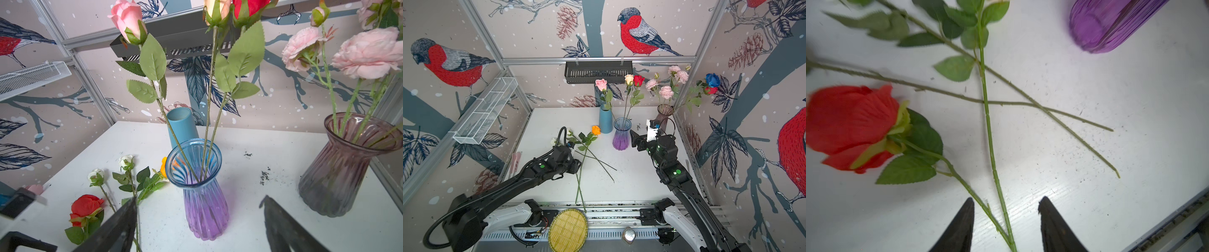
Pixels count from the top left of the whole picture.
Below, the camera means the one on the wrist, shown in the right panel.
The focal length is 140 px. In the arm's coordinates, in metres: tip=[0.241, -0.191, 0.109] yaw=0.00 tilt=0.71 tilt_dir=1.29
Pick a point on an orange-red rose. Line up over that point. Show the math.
Orange-red rose: pixel (849, 126)
Spot straight below the gripper: (987, 179)
Error right in the picture ≈ -0.127 m
Error up in the picture ≈ 0.053 m
Picture right, in the arm's axes = (cos(yaw), sin(yaw)) = (cos(0.00), sin(0.00)) = (1.000, 0.000)
Picture up, in the arm's axes = (-sin(yaw), cos(yaw)) = (0.000, 1.000)
Move = error right × picture right + error up × picture up = -0.127 × (1.000, 0.000) + 0.053 × (0.000, 1.000) = (-0.127, 0.053) m
Target = tip + move = (0.241, -0.191) + (-0.127, 0.053) = (0.114, -0.138) m
Length of the move = √((-0.127)² + 0.053²) = 0.138 m
Already lined up (within 0.02 m)? 0.138 ≥ 0.02, so no
